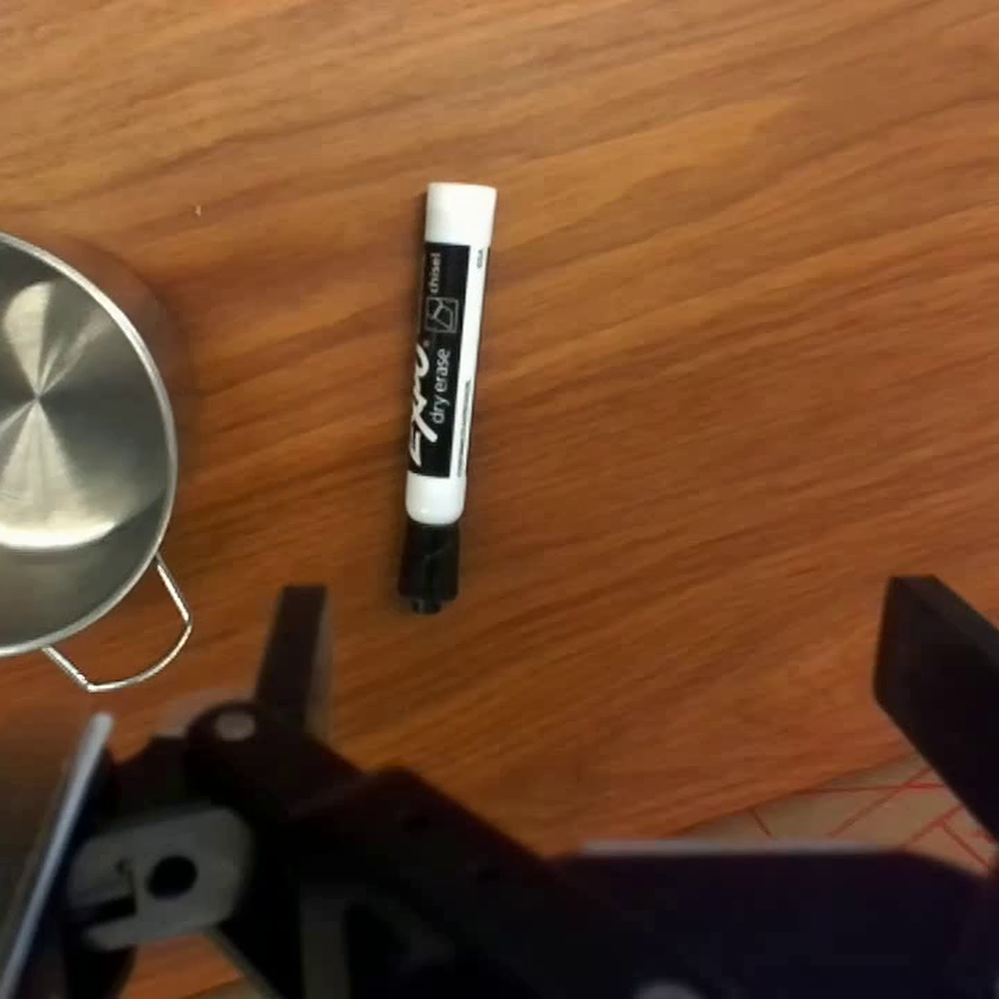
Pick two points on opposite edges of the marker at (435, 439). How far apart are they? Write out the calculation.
True span ~ 12.1 cm
Endpoints: (419, 612), (461, 184)
Span in the image = sqrt((461 - 419)**2 + (612 - 184)**2) = 430 px
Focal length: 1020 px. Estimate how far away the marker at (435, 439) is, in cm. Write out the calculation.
Depth = focal length * true span / span in the image = 1020 * 12.1 / 430 = 28.7 cm
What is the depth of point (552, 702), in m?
0.325
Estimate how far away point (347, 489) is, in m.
0.300
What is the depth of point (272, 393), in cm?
29.0
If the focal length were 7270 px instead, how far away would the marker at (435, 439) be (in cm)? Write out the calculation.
Depth = focal length * true span / span in the image = 7270 * 12.1 / 430 = 204.6 cm
